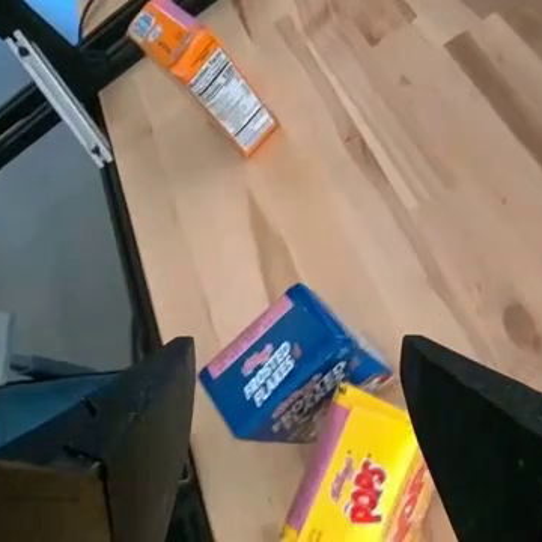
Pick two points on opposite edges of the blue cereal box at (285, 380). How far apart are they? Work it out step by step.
Physical size ≈ 7.2 cm
Edge pixels: (232, 428), (345, 328)
Size in pixels = √((345 - 232)² + (428 - 328)²) = 151 px
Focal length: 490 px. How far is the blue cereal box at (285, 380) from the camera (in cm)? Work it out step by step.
Depth = focal length × physical size / size in pixels = 490 × 7.2 / 151 = 23.4 cm
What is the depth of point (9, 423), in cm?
61.7
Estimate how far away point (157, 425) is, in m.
0.079
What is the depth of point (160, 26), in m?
0.348
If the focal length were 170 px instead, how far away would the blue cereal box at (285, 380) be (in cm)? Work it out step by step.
Depth = focal length × physical size / size in pixels = 170 × 7.2 / 151 = 8.1 cm
